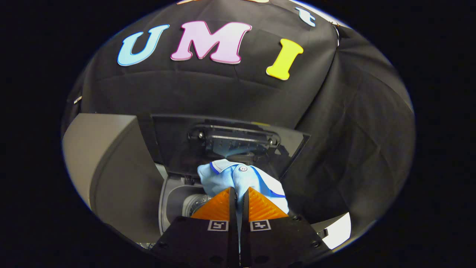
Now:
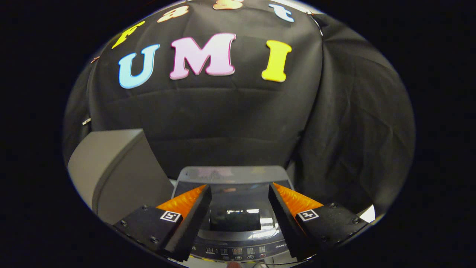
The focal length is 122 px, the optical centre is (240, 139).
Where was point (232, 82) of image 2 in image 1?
[234, 72]
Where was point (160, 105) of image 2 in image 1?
[155, 85]
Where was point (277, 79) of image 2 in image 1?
[281, 77]
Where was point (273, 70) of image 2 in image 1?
[279, 67]
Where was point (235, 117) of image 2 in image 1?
[230, 107]
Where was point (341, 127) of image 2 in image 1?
[331, 134]
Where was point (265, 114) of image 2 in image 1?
[260, 108]
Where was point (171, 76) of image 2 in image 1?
[173, 57]
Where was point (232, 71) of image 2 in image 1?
[238, 61]
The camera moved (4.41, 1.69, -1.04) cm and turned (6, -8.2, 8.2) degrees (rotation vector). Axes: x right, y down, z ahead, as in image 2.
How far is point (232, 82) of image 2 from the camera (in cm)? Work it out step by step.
Match in image 1: (234, 72)
Lens distortion: too large to triangulate
Depth ≈ 58.8 cm
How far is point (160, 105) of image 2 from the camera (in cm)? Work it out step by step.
Match in image 1: (155, 85)
Lens distortion: too large to triangulate
Depth ≈ 59.2 cm
